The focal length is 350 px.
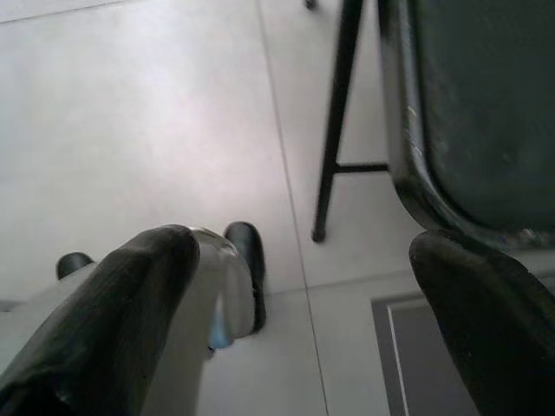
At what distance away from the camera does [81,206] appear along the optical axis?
24.91 inches

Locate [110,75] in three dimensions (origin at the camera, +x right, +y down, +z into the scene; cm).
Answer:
(-30.5, -23.4, 63.6)

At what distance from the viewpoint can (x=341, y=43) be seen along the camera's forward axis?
10.88 inches

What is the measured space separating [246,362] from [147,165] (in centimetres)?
39.5

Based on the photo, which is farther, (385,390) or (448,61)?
(385,390)

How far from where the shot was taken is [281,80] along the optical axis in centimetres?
62.5

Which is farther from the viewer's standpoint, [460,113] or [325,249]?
[325,249]

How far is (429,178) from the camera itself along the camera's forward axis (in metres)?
0.220

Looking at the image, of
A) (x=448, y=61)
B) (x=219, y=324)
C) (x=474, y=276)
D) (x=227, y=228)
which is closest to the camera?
(x=474, y=276)

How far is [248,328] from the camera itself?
373 millimetres

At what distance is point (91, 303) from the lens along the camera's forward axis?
0.061 metres

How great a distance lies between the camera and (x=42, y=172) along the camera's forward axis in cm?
63.7

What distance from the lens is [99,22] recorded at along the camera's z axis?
638 millimetres

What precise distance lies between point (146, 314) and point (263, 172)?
56.0 centimetres

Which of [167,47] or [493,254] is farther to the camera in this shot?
[167,47]

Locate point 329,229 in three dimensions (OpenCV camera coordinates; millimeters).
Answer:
(92, 44, 619)

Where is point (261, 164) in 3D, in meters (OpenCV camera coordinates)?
(-0.029, -0.071, 0.624)

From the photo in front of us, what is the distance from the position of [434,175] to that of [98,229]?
0.592 meters

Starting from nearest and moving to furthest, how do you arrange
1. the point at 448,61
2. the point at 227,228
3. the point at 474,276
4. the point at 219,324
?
the point at 474,276 → the point at 448,61 → the point at 219,324 → the point at 227,228

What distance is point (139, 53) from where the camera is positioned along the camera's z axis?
63.5 cm

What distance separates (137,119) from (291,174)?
0.974ft

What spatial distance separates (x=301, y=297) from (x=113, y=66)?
0.540 m

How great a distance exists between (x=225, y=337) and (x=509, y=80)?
0.875 feet
